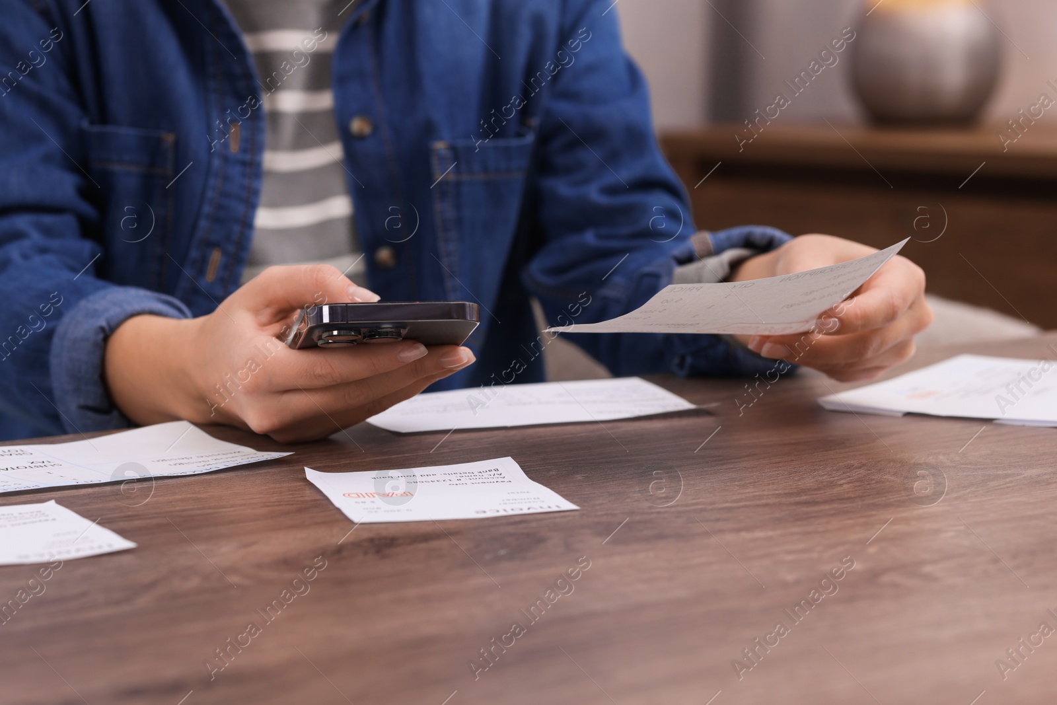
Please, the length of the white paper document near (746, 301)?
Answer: 7.5 inches.
